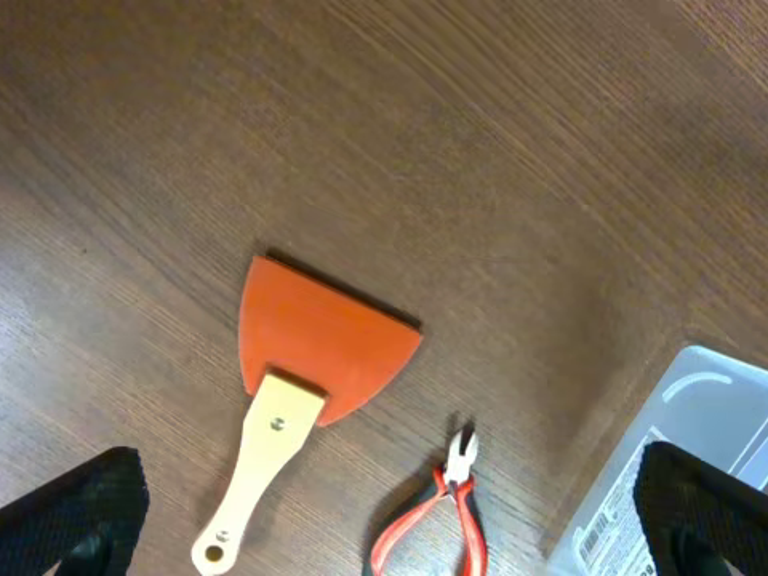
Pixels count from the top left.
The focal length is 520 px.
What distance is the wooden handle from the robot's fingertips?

7.5 in.

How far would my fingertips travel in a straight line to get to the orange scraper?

7.3 in from the fingertips.

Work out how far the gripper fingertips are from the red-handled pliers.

I'd put it at 8.4 in.

